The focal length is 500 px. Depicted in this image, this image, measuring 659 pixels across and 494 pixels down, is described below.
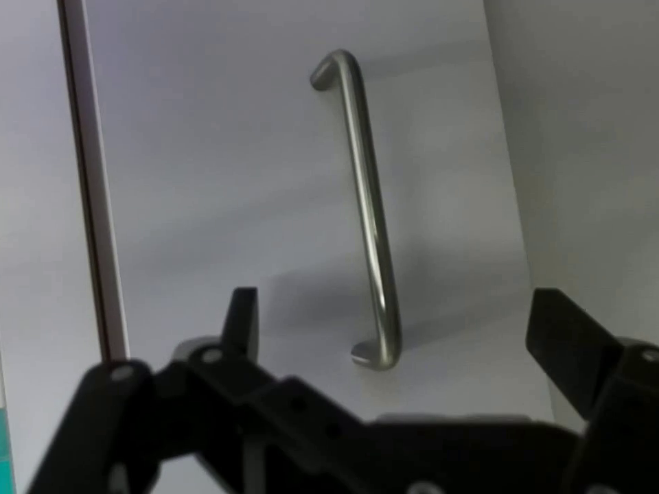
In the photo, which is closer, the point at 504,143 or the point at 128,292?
the point at 128,292

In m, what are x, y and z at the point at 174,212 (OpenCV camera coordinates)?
(-0.051, -0.011, 0.161)

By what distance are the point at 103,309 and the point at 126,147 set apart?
78 mm

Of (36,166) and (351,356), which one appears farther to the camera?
(36,166)

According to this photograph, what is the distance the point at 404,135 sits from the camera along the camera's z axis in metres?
0.19

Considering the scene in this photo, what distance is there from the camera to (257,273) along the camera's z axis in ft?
0.55

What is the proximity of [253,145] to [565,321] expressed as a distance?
110mm

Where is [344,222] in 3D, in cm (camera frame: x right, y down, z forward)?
(0.5, -0.9, 17.9)

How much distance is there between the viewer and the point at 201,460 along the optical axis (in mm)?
114

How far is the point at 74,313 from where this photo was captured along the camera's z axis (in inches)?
7.74

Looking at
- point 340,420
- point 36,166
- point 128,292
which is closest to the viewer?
point 340,420

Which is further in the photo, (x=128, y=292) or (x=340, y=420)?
(x=128, y=292)

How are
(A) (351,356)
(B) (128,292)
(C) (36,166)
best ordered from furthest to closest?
1. (C) (36,166)
2. (A) (351,356)
3. (B) (128,292)

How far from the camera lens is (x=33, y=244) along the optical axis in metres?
0.19

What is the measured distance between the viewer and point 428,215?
0.623 ft

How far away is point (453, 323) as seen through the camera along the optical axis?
188mm

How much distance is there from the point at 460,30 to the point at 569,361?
0.13m

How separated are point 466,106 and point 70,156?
0.16 meters

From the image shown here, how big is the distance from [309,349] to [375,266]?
41 millimetres

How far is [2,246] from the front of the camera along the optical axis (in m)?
0.19

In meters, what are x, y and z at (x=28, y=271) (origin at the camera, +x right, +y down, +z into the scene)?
(-0.119, 0.010, 0.193)

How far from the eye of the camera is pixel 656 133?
0.32 meters

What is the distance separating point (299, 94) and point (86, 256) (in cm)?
10.8
